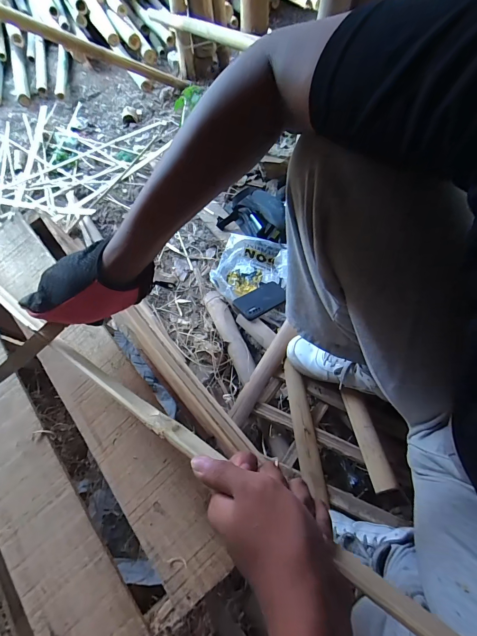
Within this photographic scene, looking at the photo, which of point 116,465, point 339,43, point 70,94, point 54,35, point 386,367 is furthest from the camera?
point 70,94

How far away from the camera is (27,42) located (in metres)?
1.68

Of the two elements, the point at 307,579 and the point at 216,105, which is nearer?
the point at 307,579

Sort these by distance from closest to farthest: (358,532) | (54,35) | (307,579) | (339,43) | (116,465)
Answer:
(307,579) < (339,43) < (116,465) < (358,532) < (54,35)

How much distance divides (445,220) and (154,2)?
7.377 ft

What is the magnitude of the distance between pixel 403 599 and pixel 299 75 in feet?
1.39

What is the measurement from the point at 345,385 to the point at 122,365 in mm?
434

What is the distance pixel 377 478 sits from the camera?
578mm

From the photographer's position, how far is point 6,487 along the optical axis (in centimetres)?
35.5

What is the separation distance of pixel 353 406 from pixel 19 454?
566 mm

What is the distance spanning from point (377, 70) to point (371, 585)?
348mm

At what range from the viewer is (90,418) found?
1.224ft

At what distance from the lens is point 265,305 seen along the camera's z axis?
0.85 m

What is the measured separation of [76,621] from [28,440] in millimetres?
185

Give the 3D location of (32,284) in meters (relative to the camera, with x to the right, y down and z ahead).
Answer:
(-0.304, -0.049, 0.469)

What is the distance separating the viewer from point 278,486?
219mm

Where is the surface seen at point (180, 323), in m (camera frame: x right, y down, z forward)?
(-0.164, 0.016, 0.903)

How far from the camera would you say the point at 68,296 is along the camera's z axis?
322 mm

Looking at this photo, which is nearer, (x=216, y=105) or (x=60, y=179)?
(x=216, y=105)

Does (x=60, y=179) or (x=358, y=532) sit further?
(x=60, y=179)

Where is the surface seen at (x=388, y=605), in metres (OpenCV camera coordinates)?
(0.092, 0.177, 0.195)

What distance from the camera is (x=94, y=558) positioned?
0.31 metres

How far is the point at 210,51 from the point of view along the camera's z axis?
4.573 feet
